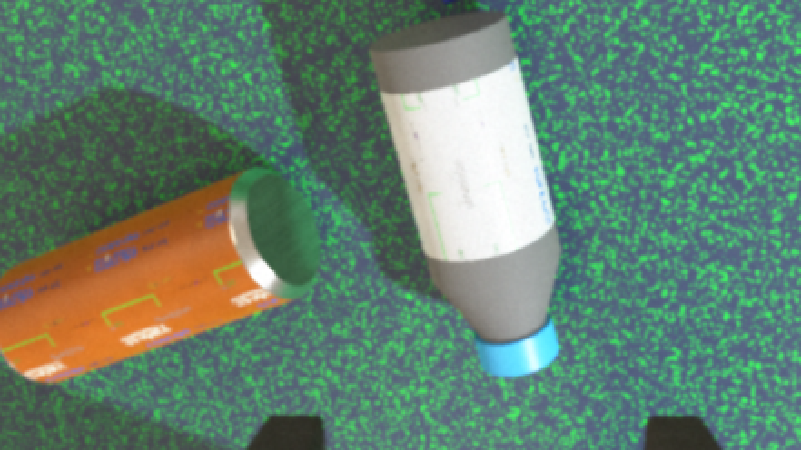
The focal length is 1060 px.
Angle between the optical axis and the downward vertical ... 31°
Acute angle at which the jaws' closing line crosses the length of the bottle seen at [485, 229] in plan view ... 76°
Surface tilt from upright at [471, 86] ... 55°
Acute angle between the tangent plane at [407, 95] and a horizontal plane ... 18°
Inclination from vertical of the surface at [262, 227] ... 0°
